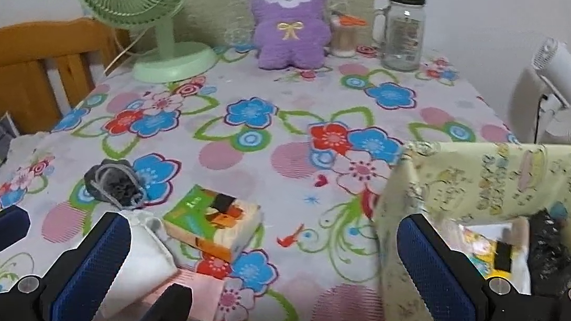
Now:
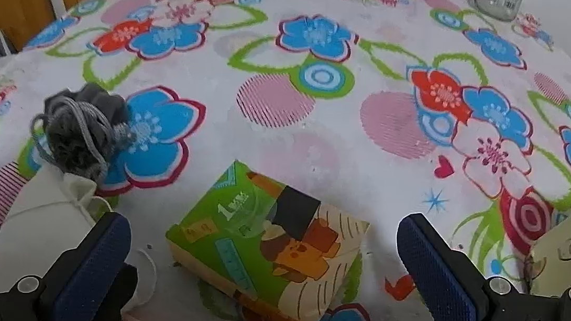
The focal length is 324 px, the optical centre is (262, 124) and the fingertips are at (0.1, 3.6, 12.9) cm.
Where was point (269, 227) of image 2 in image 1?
[210, 209]
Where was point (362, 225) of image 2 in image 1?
[255, 207]
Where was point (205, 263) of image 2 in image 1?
[180, 226]
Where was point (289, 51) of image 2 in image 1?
[231, 125]
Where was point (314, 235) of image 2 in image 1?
[231, 211]
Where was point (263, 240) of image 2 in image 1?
[206, 214]
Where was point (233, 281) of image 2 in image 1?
[193, 233]
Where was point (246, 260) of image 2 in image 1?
[198, 222]
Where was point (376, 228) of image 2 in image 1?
[273, 213]
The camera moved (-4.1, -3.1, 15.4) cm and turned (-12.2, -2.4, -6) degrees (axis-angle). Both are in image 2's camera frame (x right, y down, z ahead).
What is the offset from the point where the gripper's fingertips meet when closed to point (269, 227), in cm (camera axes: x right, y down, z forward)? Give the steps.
Same point in image 1: (210, 209)
Lens distortion: small
With the camera's turn undone = (210, 209) rotated by (12.2, 2.4, 6) degrees = (220, 133)
Shift in y = 133 − 227 = -94 px
Pixels from centre = 133 − 124 = 9 px
Depth = (focal length × move down − pixels from centre × move ahead) / shift = (324 × (-3.1) − 9 × 15.4) / (-94) = (-1004.4 − 138.6) / (-94) = -1143 / (-94) = 12.2 cm
Right of the camera ≈ 0.2 cm
Down from the camera ≈ 4.0 cm
From the fingertips = (right, down, depth) − fingertips = (0.2, 4.0, 12.2) − (0.1, 3.6, 12.9) = (0.1, 0.4, -0.7) cm
If I closed now, would that point be between the fingertips? yes
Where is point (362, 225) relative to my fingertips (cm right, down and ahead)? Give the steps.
Same point in image 1: (255, 207)
Lens distortion: too large to triangulate
Depth ≈ 12.8 cm
Right of the camera ≈ 4.2 cm
Down from the camera ≈ 4.3 cm
From the fingertips = (right, down, depth) − fingertips = (4.2, 4.3, 12.8) − (0.1, 3.6, 12.9) = (4.1, 0.7, -0.1) cm
If I closed now, would that point be between the fingertips? maybe
